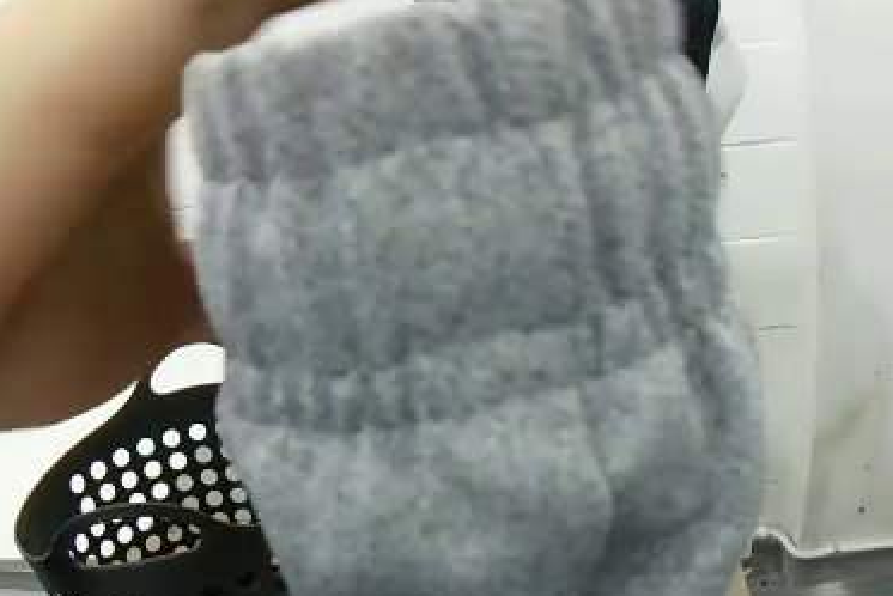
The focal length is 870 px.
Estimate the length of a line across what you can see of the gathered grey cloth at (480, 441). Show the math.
Actual size ≈ 5.0 cm
Endpoints: (247, 481), (754, 394)
Size in pixels = √((754 − 247)² + (481 − 394)²) = 514 px
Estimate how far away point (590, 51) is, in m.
0.07
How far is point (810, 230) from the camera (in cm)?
154.2
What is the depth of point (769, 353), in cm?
164.9
